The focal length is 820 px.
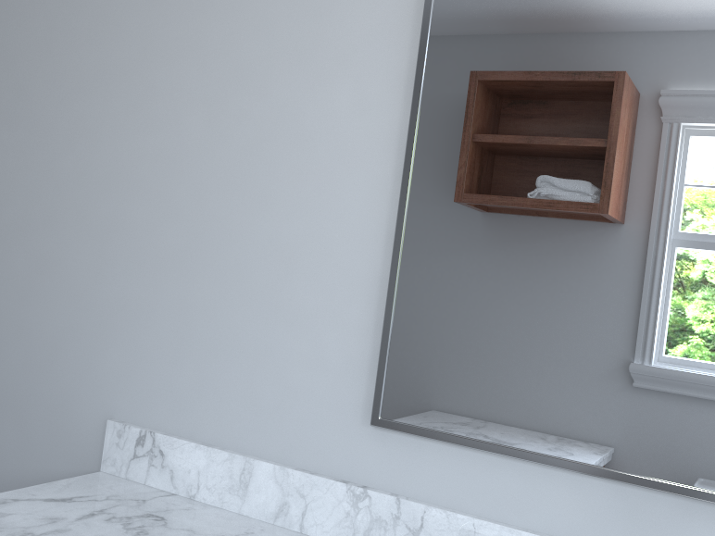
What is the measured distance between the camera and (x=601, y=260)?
4.21ft

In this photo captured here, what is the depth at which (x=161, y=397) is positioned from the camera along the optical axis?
170 cm

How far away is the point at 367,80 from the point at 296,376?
57cm

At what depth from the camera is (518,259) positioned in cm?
135

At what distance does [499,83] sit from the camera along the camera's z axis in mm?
1379

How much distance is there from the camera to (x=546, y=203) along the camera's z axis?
133 cm

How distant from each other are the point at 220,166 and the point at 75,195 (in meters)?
0.41

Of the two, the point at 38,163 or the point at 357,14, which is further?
the point at 38,163

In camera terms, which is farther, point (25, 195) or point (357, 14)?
point (25, 195)

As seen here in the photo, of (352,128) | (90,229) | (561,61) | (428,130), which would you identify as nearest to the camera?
(561,61)

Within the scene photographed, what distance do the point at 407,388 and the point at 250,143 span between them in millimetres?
589

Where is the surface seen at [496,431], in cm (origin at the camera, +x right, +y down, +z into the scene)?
(23, 27, 134)

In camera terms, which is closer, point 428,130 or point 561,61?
point 561,61

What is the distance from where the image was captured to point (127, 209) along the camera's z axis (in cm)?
178

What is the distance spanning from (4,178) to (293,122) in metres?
0.81

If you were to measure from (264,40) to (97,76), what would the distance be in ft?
1.47

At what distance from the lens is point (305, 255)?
156 centimetres

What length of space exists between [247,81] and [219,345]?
0.54m

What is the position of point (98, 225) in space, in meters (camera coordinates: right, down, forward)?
(-0.57, -0.09, 1.82)

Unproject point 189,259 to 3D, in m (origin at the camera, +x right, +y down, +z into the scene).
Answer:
(-0.35, -0.02, 1.69)

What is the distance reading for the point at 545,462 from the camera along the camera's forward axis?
4.27 ft

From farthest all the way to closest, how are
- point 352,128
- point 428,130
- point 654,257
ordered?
1. point 352,128
2. point 428,130
3. point 654,257

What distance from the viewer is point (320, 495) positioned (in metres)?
1.49
